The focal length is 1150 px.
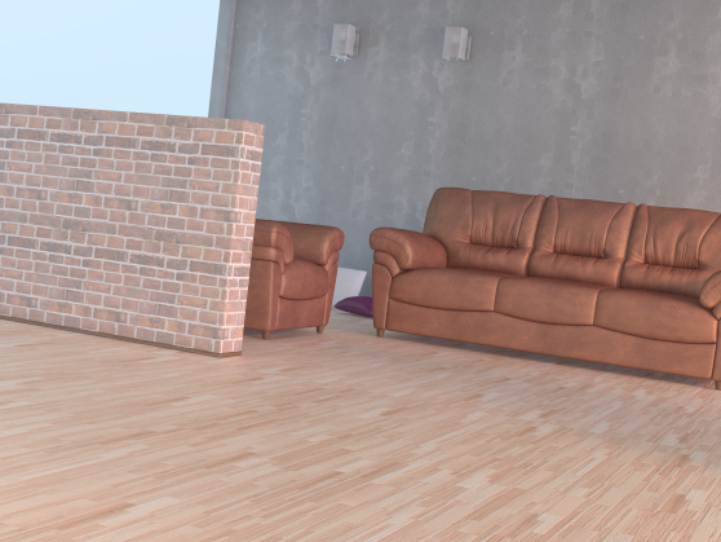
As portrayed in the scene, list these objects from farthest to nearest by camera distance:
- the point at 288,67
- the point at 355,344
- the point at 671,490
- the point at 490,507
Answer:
1. the point at 288,67
2. the point at 355,344
3. the point at 671,490
4. the point at 490,507

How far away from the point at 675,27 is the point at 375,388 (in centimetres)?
436

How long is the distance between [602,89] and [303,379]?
4.24 m

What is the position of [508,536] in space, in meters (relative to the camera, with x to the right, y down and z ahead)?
(0.33, 0.60, 2.61)

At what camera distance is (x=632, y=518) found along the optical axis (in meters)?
2.94

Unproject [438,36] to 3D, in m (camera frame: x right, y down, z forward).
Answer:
(0.57, -1.72, 8.54)

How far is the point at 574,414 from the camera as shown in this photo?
15.2 feet

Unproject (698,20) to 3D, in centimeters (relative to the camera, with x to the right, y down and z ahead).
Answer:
(224, -166, 785)

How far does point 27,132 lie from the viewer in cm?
549

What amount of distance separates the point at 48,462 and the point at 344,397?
5.73 ft

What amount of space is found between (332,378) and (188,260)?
881 mm

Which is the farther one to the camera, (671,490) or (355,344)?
(355,344)

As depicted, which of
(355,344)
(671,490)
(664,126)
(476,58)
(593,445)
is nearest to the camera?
(671,490)

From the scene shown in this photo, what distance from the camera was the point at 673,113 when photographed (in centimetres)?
791

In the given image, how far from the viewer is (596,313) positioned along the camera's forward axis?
635cm

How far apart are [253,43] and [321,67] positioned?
64 cm

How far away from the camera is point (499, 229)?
729 cm

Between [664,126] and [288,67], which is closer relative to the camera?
[664,126]

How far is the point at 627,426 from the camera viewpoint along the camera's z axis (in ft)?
14.7

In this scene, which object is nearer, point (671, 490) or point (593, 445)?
point (671, 490)

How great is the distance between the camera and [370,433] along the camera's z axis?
3.66 metres

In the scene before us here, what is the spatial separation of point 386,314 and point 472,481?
3.71 m

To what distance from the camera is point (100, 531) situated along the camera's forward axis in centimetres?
224
